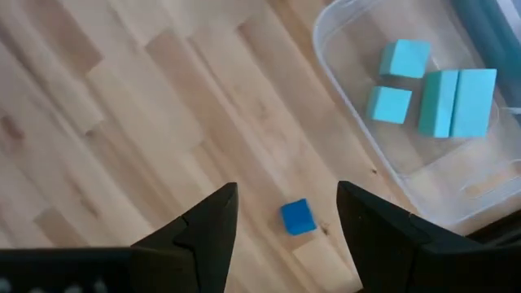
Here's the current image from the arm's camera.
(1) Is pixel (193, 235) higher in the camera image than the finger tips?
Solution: No.
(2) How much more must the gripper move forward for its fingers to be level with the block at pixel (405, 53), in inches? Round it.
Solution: Close to 6 in.
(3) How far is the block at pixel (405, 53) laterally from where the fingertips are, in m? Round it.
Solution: For the block at pixel (405, 53): 0.11 m to the right.
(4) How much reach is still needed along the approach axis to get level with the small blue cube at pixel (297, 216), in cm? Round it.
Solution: 15 cm ahead.
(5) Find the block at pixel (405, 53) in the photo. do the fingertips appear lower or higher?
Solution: In the photo, the fingertips appear lower than the block at pixel (405, 53).
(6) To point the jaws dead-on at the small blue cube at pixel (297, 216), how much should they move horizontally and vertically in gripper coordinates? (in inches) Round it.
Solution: To center the small blue cube at pixel (297, 216) on the tool axis, the gripper moves 1 in to the right and 5 in down.
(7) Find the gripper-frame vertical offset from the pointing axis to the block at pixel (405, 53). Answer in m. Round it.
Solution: For the arm to point straight at the block at pixel (405, 53), its up/down shift in the gripper frame is 0.05 m up.
